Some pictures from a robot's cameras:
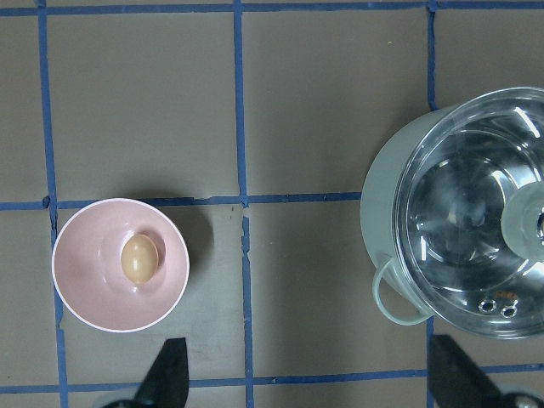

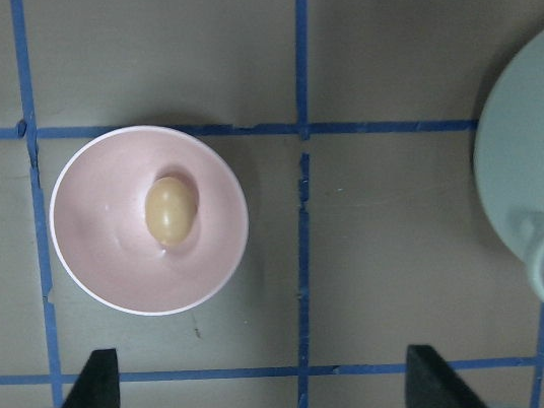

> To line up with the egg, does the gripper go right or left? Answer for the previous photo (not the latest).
left
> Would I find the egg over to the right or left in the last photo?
left
